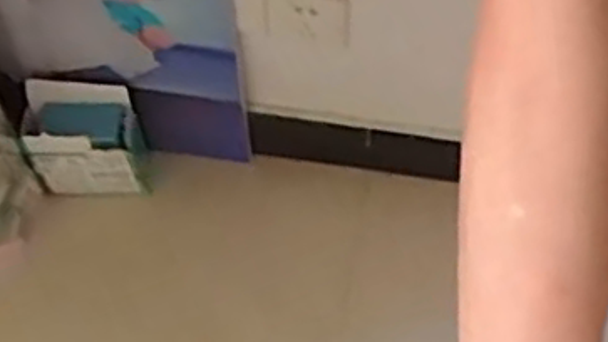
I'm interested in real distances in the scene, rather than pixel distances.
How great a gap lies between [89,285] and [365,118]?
374mm

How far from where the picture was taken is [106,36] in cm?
109.4

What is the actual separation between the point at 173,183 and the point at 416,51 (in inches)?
14.72

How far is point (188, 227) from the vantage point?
3.987 ft

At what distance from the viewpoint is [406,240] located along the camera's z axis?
117.7cm

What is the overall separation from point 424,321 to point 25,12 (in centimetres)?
55.6

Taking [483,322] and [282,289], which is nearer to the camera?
[483,322]

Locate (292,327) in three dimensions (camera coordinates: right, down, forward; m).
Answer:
(-0.012, 0.179, 1.134)

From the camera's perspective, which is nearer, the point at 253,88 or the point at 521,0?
the point at 521,0

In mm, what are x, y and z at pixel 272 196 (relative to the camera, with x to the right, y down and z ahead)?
(-39, 32, 1229)

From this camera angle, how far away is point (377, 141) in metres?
1.201

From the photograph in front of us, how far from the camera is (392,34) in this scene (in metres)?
1.031

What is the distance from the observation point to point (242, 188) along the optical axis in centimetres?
123.9

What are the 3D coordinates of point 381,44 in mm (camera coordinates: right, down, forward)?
(83, -136, 1051)

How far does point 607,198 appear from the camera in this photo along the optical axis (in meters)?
0.321

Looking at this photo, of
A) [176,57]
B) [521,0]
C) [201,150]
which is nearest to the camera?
[521,0]

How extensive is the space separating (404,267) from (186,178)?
0.982 feet

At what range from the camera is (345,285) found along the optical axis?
3.791 ft

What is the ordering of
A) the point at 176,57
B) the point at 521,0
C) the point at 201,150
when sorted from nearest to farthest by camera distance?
the point at 521,0
the point at 176,57
the point at 201,150

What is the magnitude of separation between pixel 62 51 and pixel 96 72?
4.5cm

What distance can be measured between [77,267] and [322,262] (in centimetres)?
28.3

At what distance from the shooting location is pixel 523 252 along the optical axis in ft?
1.062

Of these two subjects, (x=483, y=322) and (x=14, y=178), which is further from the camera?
(x=14, y=178)
